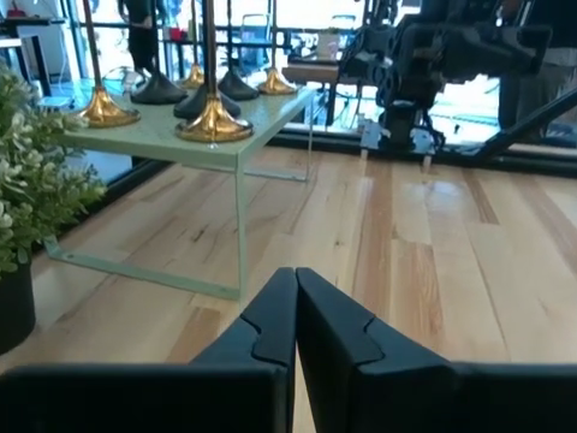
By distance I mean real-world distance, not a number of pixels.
the point at (257, 247) to the point at (262, 237) dist: 0.023 meters
camera range to the point at (262, 237): 0.460 meters
the point at (257, 247) camera range: 0.440 meters
depth reading for the point at (337, 377): 0.067 meters
the point at (453, 349) depth: 0.317 meters
